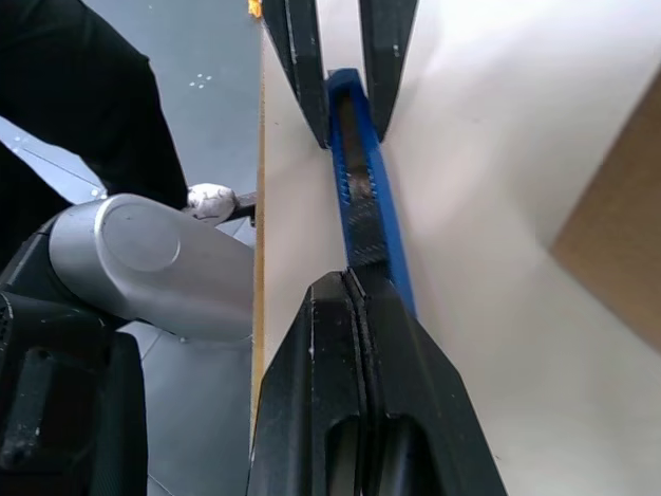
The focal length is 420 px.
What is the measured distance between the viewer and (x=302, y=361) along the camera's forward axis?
6.3cm

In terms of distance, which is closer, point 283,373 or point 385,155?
point 283,373

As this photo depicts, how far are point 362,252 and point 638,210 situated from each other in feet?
0.192

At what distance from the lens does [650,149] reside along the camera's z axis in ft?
0.213

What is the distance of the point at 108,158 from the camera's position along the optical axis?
59.3 cm

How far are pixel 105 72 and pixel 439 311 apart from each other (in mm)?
528

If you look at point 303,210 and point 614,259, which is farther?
point 303,210

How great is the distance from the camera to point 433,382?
0.204 feet

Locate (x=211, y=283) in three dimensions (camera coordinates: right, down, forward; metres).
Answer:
(-0.095, 0.029, 0.332)

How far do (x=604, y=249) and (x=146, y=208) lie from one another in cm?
28.9

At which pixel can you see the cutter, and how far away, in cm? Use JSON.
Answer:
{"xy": [358, 186], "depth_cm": 12.1}

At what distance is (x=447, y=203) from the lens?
128 millimetres

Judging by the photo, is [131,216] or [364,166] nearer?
[364,166]

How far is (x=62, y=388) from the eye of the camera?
0.212m

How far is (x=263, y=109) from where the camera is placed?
0.546 feet

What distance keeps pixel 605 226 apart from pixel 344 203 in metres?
0.063

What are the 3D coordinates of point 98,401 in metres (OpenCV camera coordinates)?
(-0.135, 0.089, 0.239)

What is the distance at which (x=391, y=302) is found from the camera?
0.075m
